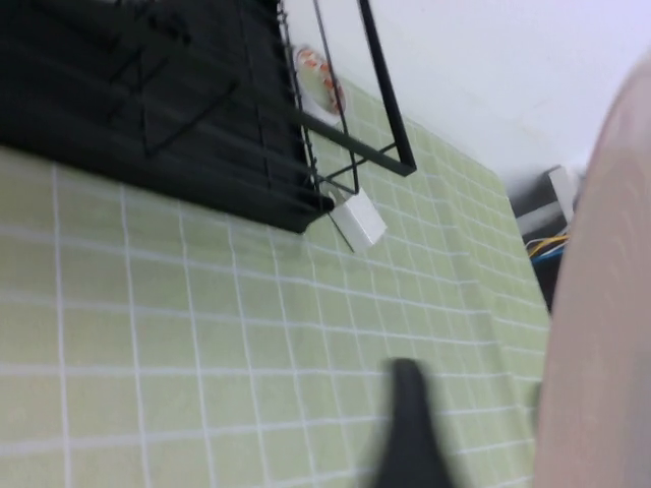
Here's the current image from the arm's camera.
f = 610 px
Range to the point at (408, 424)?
86 millimeters
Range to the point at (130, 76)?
457 millimeters
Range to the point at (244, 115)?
558 millimeters
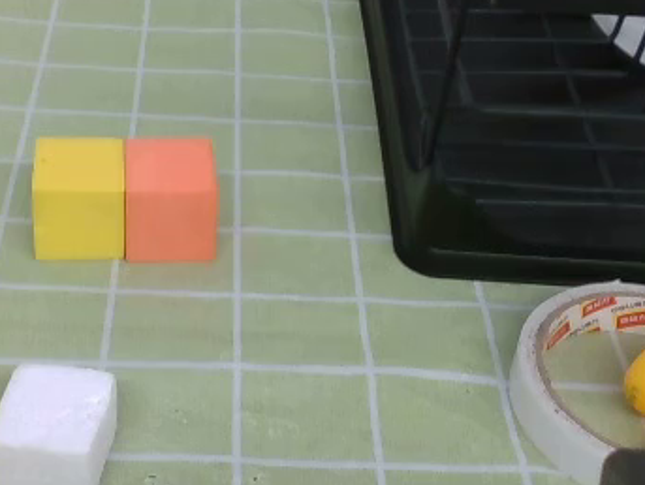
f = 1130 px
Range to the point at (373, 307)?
451 millimeters
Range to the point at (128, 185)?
441 millimeters
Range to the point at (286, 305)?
447 millimeters
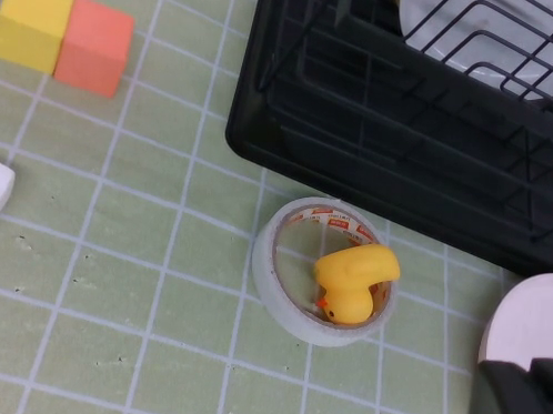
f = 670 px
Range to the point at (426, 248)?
478 millimeters
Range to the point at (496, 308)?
454 millimeters
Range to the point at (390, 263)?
400 millimeters
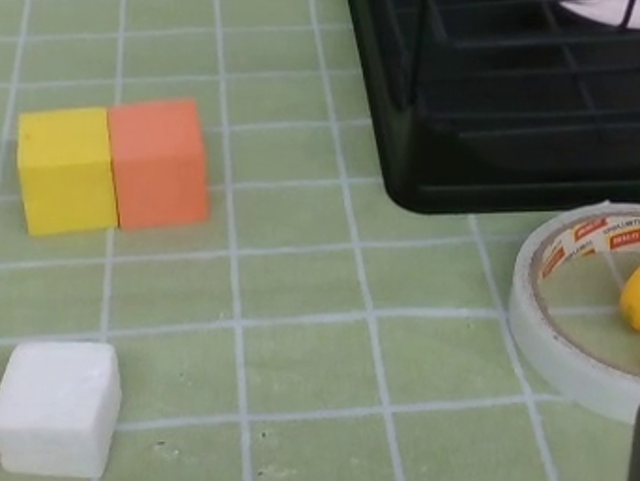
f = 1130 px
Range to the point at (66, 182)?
439 millimeters
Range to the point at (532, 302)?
404 millimeters
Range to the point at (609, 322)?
422 millimeters
